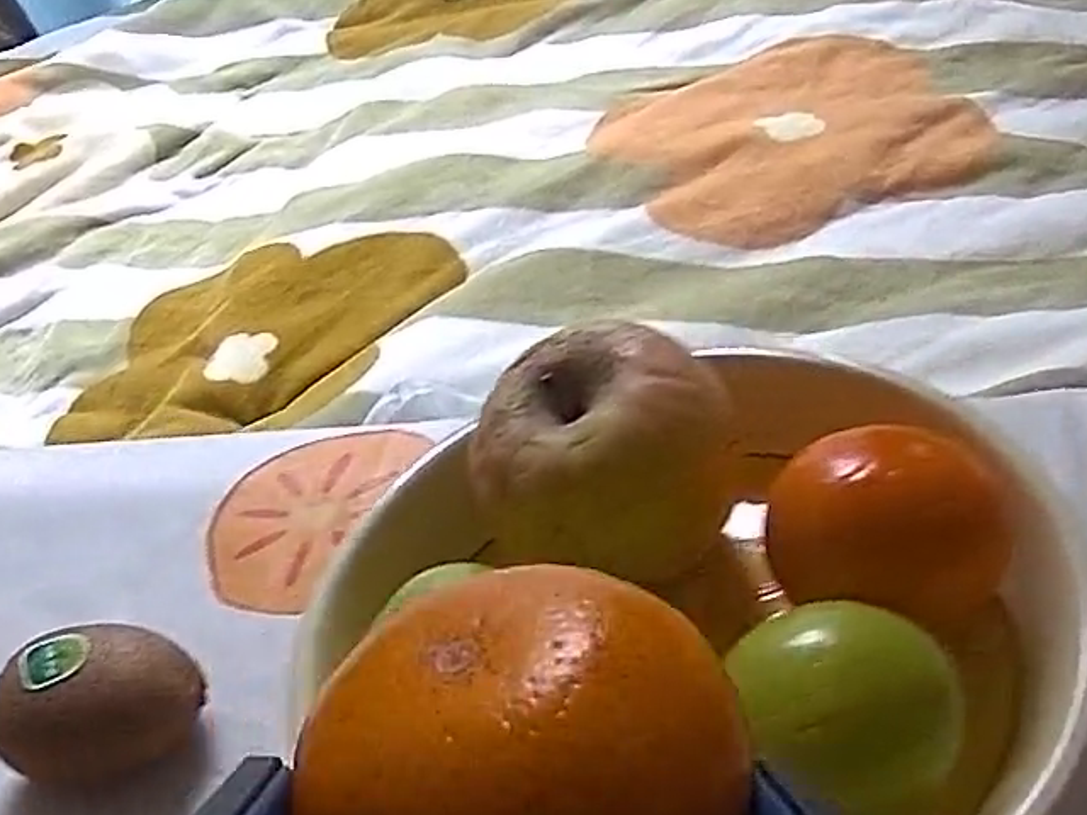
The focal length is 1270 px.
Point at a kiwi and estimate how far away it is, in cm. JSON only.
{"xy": [97, 707], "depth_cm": 33.2}
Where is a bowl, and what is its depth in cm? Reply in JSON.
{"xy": [1069, 610], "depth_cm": 27.8}
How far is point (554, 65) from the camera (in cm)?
102.9
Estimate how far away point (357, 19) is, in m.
1.204
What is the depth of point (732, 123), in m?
0.886
